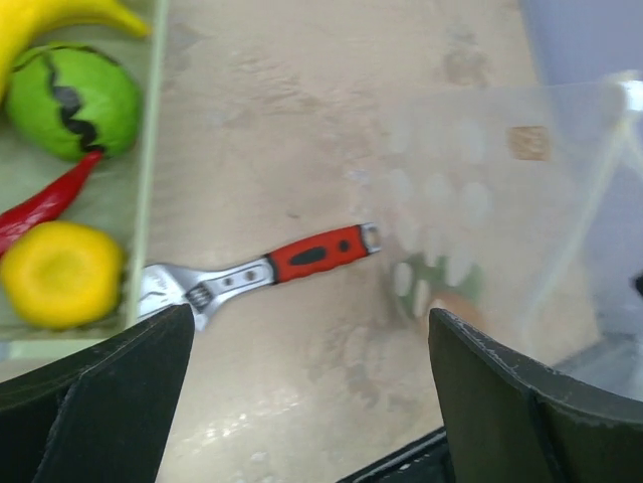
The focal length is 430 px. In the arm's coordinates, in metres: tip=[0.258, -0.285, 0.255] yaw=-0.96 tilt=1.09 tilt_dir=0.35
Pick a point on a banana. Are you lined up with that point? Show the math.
Banana: pixel (1, 24)
Going straight down, the gripper lands at: (190, 320)
Gap right in the picture ≈ -0.139 m
Gap up in the picture ≈ 0.179 m
Picture right, in the arm's axes = (cos(yaw), sin(yaw)) = (cos(-0.96), sin(-0.96)) = (0.574, -0.819)
Picture up, in the arm's axes = (-sin(yaw), cos(yaw)) = (0.819, 0.574)
Move = gap right × picture right + gap up × picture up = -0.139 × (0.574, -0.819) + 0.179 × (0.819, 0.574) = (0.067, 0.217) m
Target = tip + move = (0.258, -0.285) + (0.067, 0.217) = (0.325, -0.068) m
Distance to move = √(0.067² + 0.217²) = 0.227 m
Lined up (within 0.02 m)? 0.227 ≥ 0.02, so no
